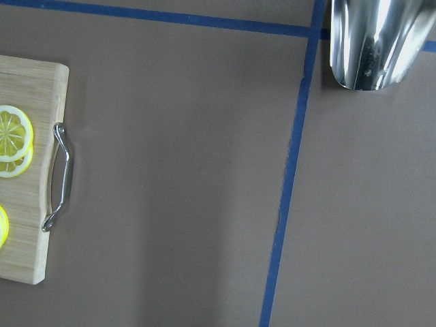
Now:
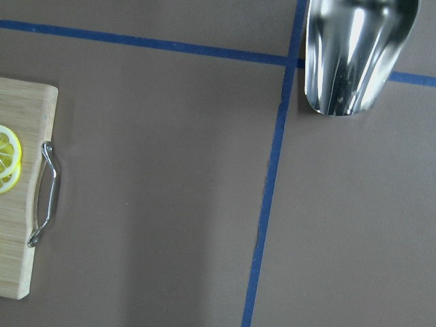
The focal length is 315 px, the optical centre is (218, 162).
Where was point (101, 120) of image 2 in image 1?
[113, 99]
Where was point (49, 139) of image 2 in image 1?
[61, 121]
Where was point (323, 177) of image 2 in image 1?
[349, 157]
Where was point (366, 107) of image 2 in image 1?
[398, 80]
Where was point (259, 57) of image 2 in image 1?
[280, 29]
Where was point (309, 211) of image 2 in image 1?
[334, 193]
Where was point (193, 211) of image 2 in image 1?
[210, 194]
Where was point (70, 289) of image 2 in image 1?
[85, 274]
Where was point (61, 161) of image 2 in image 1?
[74, 143]
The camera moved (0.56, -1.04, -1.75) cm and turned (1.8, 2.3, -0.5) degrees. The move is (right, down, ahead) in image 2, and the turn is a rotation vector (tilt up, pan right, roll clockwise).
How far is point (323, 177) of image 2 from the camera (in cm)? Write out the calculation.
Same point in image 1: (349, 157)
Lens distortion: small
Without the rotation = (349, 157) rotated by (-1.8, -2.3, 0.5) degrees = (334, 168)
Parallax in x = 334 - 323 = 11 px
Pixels from centre = 334 - 218 = 116 px
Depth = (focal length * move right - pixels from centre * move ahead) / parallax = (315 * 0.56 - 116 * (-1.75)) / 11 = (176.4 - (-203)) / 11 = 379.4 / 11 = 34.5 cm
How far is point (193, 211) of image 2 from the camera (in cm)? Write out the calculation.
Same point in image 1: (210, 194)
Lens distortion: small
Without the rotation = (210, 194) rotated by (-1.8, -2.3, 0.5) degrees = (197, 204)
Parallax in y = 204 - 211 = -7 px, too small to triangulate
Estimated depth ≈ 34.9 cm
